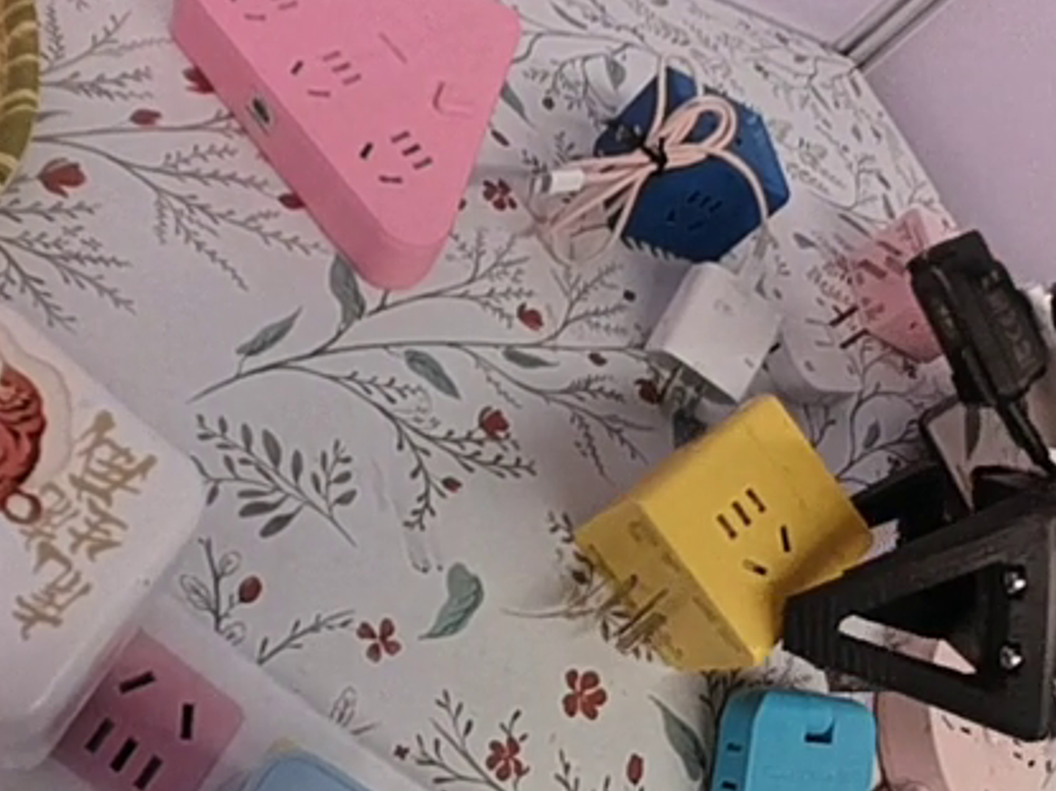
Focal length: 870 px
If the blue plug located at (x=792, y=769) rolls and bumps the pink adapter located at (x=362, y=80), does the pink adapter get pushed right or left as the camera sees it? Answer in JSON.
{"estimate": "left"}
Moving the center of a region of interest from the blue plug located at (x=792, y=769) over to the pink adapter, is the horizontal move to the left or right? Answer in JSON.
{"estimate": "left"}
If each object's y is its pixel distance from the top edge of the image, which is farther from zero, the white plug located at (x=713, y=337) or the blue plug located at (x=792, y=769)? Answer in JSON.
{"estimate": "the blue plug"}
